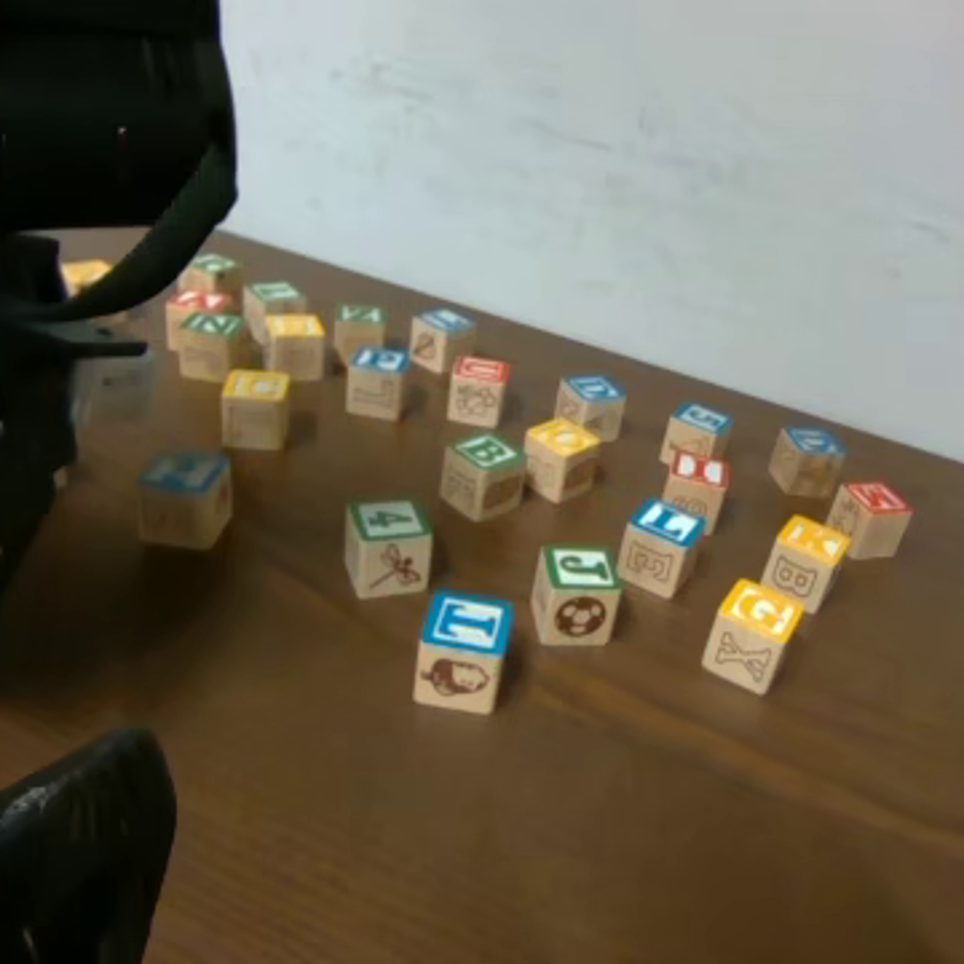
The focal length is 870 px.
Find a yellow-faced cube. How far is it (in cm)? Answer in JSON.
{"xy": [756, 619], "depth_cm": 35.8}
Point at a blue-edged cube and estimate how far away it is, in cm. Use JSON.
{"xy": [464, 633], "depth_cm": 31.5}
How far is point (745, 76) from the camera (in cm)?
54.6
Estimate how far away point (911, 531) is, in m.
0.510
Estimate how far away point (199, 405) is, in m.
0.475
